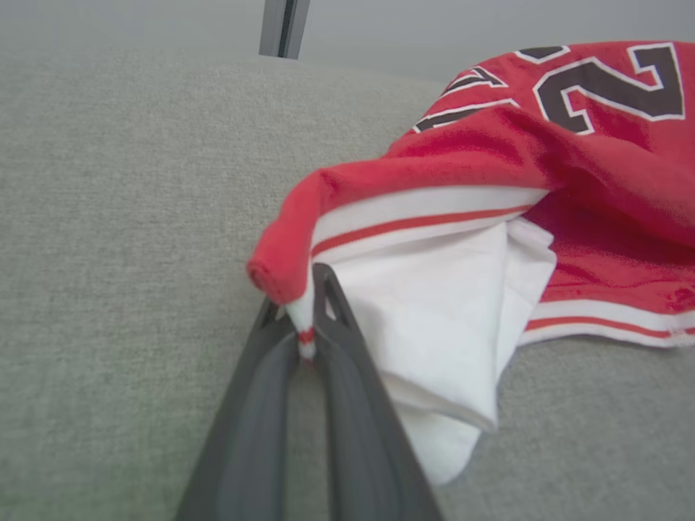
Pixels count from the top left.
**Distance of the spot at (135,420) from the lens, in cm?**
8.5

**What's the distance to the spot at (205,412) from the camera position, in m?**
0.092

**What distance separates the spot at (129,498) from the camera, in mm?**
77

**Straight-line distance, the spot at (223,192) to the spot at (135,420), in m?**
0.089

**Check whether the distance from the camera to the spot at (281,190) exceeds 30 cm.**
Nope.

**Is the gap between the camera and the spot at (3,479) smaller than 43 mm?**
Nope.

